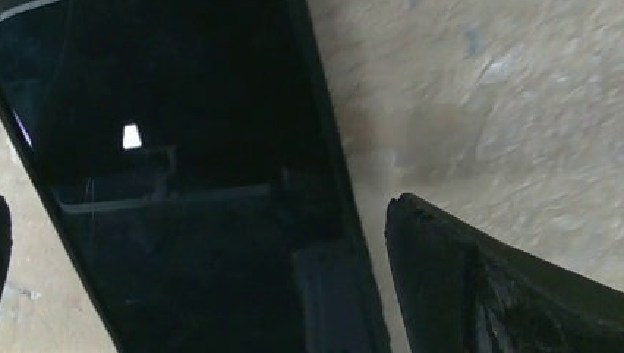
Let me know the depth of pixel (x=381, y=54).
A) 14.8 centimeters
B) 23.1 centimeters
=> A
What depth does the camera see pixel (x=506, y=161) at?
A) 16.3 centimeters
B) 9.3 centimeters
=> A
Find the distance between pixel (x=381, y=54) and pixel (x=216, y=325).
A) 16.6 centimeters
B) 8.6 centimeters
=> B
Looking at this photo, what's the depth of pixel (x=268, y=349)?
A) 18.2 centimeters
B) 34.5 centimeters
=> A
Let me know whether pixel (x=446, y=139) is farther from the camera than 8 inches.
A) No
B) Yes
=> A
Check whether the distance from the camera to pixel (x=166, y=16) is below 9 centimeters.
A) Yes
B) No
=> B
